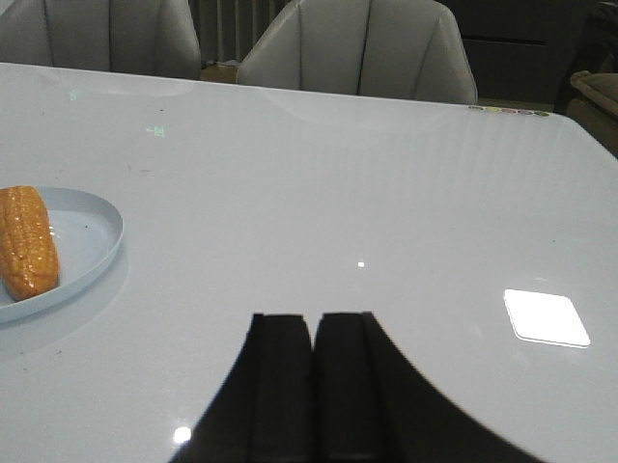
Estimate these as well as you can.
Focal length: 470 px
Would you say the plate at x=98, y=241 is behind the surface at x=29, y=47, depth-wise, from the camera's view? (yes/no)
no
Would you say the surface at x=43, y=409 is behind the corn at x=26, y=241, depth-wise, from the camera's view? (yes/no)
no
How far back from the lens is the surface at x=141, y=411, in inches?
11 inches
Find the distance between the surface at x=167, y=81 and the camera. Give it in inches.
34 inches
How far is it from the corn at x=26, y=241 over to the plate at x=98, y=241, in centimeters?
7 centimeters
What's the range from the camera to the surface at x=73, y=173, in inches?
21 inches
